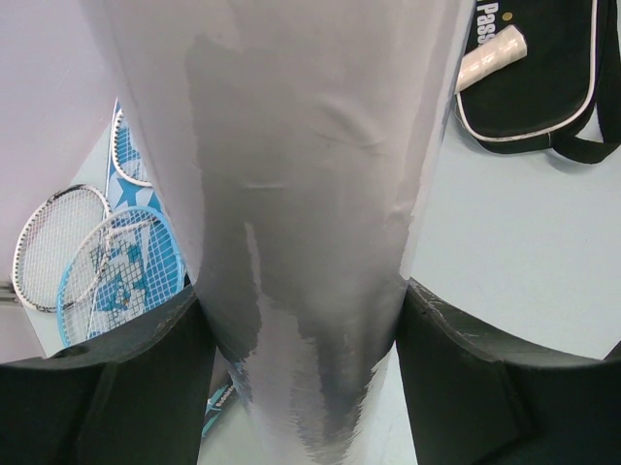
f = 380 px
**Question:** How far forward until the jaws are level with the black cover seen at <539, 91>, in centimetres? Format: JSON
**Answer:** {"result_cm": 21.9}

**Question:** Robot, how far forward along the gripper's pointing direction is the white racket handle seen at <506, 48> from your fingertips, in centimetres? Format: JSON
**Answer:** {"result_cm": 25.3}

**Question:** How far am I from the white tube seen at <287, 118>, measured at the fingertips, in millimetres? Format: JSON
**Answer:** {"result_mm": 93}

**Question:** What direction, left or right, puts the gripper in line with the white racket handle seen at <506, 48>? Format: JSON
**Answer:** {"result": "right"}

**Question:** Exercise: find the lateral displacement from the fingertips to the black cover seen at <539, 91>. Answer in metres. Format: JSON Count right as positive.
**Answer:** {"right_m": 0.197}

